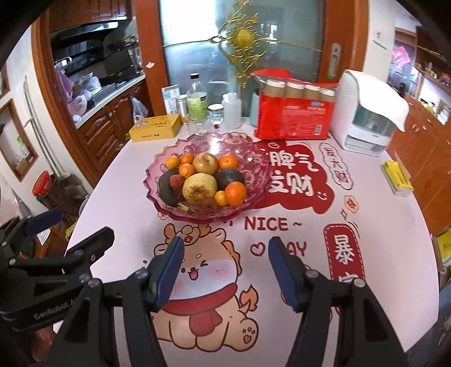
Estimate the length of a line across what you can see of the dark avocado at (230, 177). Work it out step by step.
Actual size ≈ 5.5 cm
Edge pixels: (217, 181), (241, 174)
Size in the image = √((241 − 217)² + (181 − 174)²) = 25 px
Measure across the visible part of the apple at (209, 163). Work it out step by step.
Actual size ≈ 6.1 cm
Edge pixels: (193, 161), (218, 165)
Size in the image = √((218 − 193)² + (165 − 161)²) = 25 px
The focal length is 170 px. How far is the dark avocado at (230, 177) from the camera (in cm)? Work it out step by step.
Distance from the camera = focal length × actual size / size in the image = 170 × 5.5 / 25 = 37.4 cm
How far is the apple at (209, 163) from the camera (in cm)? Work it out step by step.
Distance from the camera = focal length × actual size / size in the image = 170 × 6.1 / 25 = 41.5 cm
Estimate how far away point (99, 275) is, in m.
0.270
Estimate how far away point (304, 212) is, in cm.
36.4
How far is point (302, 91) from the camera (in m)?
0.418
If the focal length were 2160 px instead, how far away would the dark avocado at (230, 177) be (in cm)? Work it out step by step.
Distance from the camera = focal length × actual size / size in the image = 2160 × 5.5 / 25 = 475.2 cm
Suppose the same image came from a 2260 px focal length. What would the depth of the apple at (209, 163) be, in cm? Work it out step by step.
Distance from the camera = focal length × actual size / size in the image = 2260 × 6.1 / 25 = 551.4 cm
